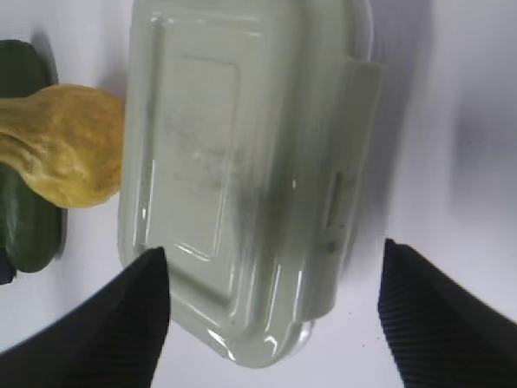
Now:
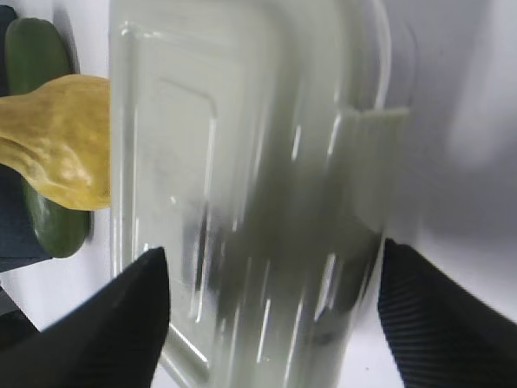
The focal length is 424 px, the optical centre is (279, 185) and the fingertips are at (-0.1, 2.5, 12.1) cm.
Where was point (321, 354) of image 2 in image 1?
[328, 261]
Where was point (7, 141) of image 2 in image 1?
[7, 137]
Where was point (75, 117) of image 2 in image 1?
[72, 117]
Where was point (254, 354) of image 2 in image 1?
[273, 270]
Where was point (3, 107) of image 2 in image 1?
[6, 105]
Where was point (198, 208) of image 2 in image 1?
[222, 156]
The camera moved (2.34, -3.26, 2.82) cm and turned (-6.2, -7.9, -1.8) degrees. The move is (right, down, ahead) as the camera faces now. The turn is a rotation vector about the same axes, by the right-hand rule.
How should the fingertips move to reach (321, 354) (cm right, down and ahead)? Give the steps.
Same point in image 1: (328, 261)
Lens distortion: small
Without the rotation = (328, 261) rotated by (6.2, 7.9, 1.8) degrees = (386, 218)
Disparity in y = 218 - 354 = -136 px
Pixels from centre = 218 - 185 = 33 px
Depth = (focal length × move down - pixels from centre × move ahead) / disparity = (424 × (-3.26) - 33 × 2.82) / (-136) = (-1382.24 - 93.06) / (-136) = -1475.3 / (-136) = 10.8 cm
Right of the camera = (x - centre x) × depth / focal length = (321 - 279) × 10.8 / 424 = 1.1 cm
Down from the camera = (y - centre y) × depth / focal length = (354 - 185) × 10.8 / 424 = 4.3 cm
From the fingertips = (right, down, depth) - fingertips = (1.1, 4.3, 10.8) - (-0.1, 2.5, 12.1) = (1.2, 1.8, -1.3) cm
Between the fingers? maybe
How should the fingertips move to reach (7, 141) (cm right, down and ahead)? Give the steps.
Same point in image 1: (7, 137)
Lens distortion: small
Without the rotation = (7, 137) rotated by (6.2, 7.9, 1.8) degrees = (81, 88)
Disparity in x = 81 - 7 = 74 px
Pixels from centre = 81 - 279 = -198 px
Depth = (focal length × move right - pixels from centre × move ahead) / disparity = (424 × 2.34 - (-198) × 2.82) / 74 = (992.16 - (-558.36)) / 74 = 1550.52 / 74 = 21.0 cm
Right of the camera ≈ -13.3 cm
Down from the camera ≈ -2.1 cm
From the fingertips = (right, down, depth) - fingertips = (-13.3, -2.1, 21.0) - (-0.1, 2.5, 12.1) = (-13.2, -4.6, 8.9) cm
Between the fingers? no
